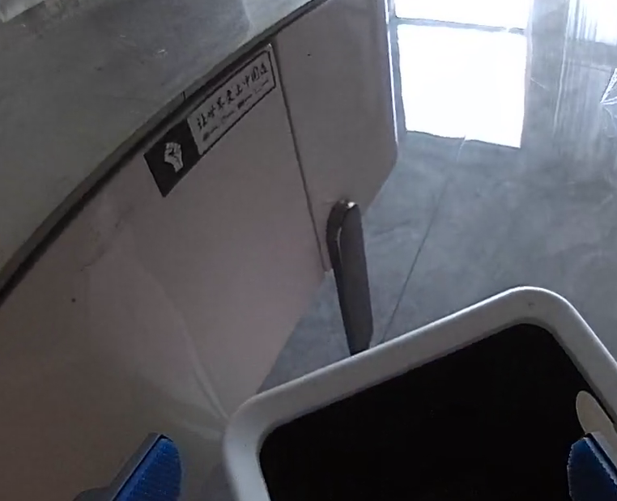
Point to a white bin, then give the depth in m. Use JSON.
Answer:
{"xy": [256, 495], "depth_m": 0.211}

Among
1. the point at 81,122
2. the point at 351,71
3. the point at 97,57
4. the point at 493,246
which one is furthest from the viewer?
the point at 493,246

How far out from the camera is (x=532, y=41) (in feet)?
3.808

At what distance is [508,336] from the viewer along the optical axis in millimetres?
252

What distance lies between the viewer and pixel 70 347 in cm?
20.8

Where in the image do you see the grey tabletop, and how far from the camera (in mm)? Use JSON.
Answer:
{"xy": [86, 50], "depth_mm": 342}

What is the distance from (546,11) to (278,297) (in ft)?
4.807

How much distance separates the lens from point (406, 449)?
0.285 meters

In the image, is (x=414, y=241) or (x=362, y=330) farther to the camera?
(x=414, y=241)

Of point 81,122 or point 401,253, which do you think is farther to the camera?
point 401,253

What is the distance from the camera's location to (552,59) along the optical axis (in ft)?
3.501

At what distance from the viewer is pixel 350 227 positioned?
1.480 ft

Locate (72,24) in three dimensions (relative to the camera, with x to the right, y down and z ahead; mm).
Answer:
(-247, -236, 436)

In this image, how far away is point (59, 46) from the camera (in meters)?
0.381

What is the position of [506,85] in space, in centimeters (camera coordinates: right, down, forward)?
(42.1, -37.4, 99.4)

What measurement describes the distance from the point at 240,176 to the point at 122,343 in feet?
0.404

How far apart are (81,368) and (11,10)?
1.507 m

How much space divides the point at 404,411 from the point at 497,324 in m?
0.070

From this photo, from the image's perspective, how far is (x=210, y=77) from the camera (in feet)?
0.827
